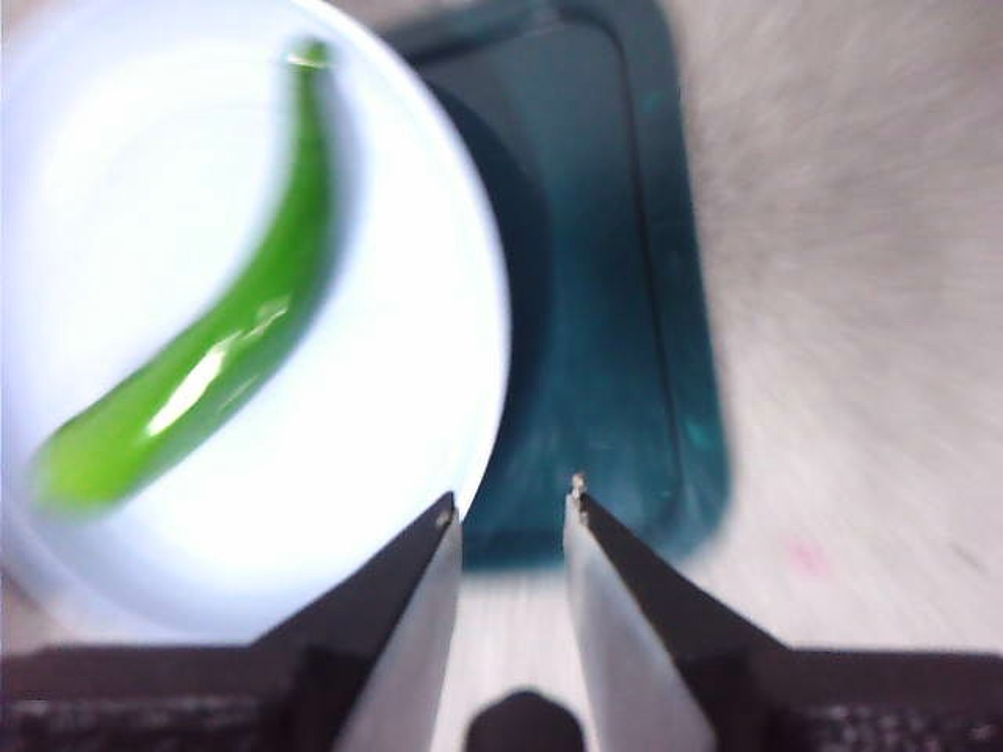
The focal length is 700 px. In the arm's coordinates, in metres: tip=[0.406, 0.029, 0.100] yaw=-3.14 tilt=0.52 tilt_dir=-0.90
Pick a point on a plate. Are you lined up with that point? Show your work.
Plate: at (148, 113)
Where the gripper would land: (607, 490)
Gap right in the picture ≈ -0.139 m
Gap up in the picture ≈ 0.110 m
Picture right, in the arm's axes = (cos(yaw), sin(yaw)) = (cos(-3.14), sin(-3.14)) = (-1.000, -0.002)
Picture up, in the arm's axes = (-sin(yaw), cos(yaw)) = (0.002, -1.000)
Move = gap right * picture right + gap up * picture up = -0.139 * (-1.000, -0.002) + 0.110 * (0.002, -1.000) = (0.139, -0.110) m
New position = tip + move = (0.406, 0.029) + (0.139, -0.110) = (0.545, -0.081) m
Distance to move = sqrt(0.139^2 + (-0.110)^2) = 0.177 m
Lined up (within 0.02 m)? 0.177 >= 0.02, so no
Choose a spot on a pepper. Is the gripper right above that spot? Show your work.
Pepper: at (144, 426)
Where the gripper would land: (607, 490)
Gap right in the picture ≈ -0.129 m
Gap up in the picture ≈ 0.014 m
Picture right, in the arm's axes = (cos(yaw), sin(yaw)) = (cos(-3.14), sin(-3.14)) = (-1.000, -0.002)
Picture up, in the arm's axes = (-sin(yaw), cos(yaw)) = (0.002, -1.000)
Move = gap right * picture right + gap up * picture up = -0.129 * (-1.000, -0.002) + 0.014 * (0.002, -1.000) = (0.129, -0.014) m
New position = tip + move = (0.406, 0.029) + (0.129, -0.014) = (0.535, 0.015) m
Distance to move = sqrt(0.129^2 + (-0.014)^2) = 0.130 m
Lined up (within 0.02 m)? 0.130 >= 0.02, so no
